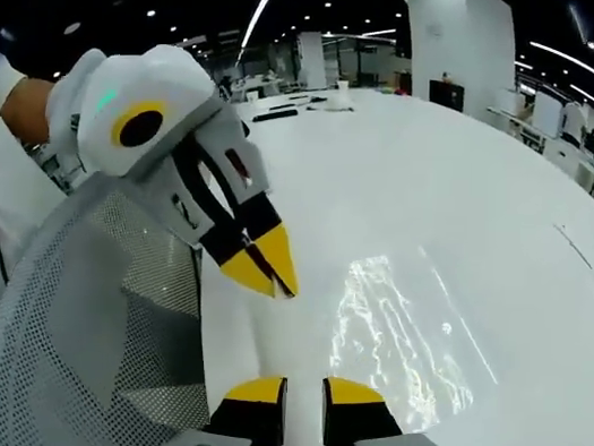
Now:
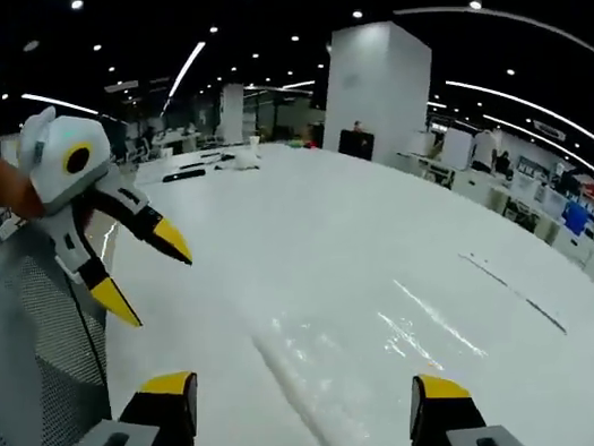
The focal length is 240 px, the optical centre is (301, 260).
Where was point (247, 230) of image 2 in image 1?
[349, 168]
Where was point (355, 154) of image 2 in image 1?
[447, 105]
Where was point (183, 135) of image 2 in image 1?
[264, 81]
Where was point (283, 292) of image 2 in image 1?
[390, 231]
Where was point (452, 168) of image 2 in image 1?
[542, 134]
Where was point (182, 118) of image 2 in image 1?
[260, 66]
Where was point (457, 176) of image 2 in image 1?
[548, 143]
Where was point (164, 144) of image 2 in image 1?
[245, 90]
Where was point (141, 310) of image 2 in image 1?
hidden
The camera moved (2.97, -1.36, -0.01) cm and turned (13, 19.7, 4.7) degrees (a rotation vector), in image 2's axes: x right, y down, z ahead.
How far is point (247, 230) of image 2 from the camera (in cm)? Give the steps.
Same point in image 1: (349, 168)
Lens distortion: too large to triangulate
Estimated depth ≈ 42.1 cm
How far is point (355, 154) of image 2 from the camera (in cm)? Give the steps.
Same point in image 1: (447, 105)
Lens distortion: too large to triangulate
Estimated depth ≈ 224.4 cm
